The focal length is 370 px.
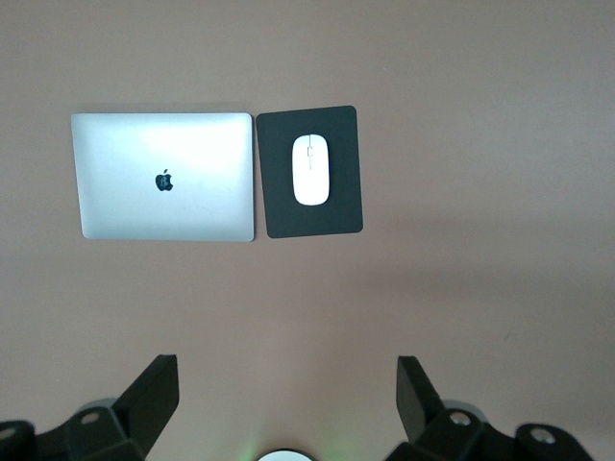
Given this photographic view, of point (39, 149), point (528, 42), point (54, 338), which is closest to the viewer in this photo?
point (528, 42)

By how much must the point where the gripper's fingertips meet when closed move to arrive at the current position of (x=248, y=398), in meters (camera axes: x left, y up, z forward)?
(0.107, -0.247, 0.538)

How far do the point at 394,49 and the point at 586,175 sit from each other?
1.232ft

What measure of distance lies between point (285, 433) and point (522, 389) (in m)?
0.448

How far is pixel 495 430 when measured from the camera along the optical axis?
107mm

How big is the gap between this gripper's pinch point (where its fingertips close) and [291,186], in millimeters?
486

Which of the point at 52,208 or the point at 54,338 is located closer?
the point at 52,208

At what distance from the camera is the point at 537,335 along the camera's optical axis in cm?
65.8

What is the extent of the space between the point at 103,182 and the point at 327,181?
0.384 metres

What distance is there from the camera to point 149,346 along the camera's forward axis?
0.691 meters

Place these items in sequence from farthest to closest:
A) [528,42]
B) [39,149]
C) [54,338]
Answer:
1. [54,338]
2. [39,149]
3. [528,42]

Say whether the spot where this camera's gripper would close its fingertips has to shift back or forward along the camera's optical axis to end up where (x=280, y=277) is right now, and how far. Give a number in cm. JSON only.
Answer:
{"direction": "forward", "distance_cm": 49.3}

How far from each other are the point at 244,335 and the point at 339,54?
1.665 feet

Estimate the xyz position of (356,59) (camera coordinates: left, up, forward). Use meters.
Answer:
(-0.072, 0.278, 0.587)

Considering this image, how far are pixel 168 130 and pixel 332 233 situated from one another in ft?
1.061

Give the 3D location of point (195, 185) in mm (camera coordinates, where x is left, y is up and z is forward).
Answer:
(194, 82, 627)

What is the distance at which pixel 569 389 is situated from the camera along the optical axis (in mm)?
674

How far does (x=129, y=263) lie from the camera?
664mm

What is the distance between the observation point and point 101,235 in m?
0.655

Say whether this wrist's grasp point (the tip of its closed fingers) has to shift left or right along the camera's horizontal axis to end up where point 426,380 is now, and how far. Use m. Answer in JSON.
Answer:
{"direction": "right", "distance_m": 0.050}

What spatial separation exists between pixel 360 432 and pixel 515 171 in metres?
0.548

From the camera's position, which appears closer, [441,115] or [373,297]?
[441,115]

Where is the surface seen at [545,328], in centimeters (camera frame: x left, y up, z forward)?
(-41.6, -16.7, 65.5)

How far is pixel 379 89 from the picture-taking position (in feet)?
1.950

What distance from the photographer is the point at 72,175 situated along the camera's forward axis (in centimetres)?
63.9

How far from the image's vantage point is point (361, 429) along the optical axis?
0.705m
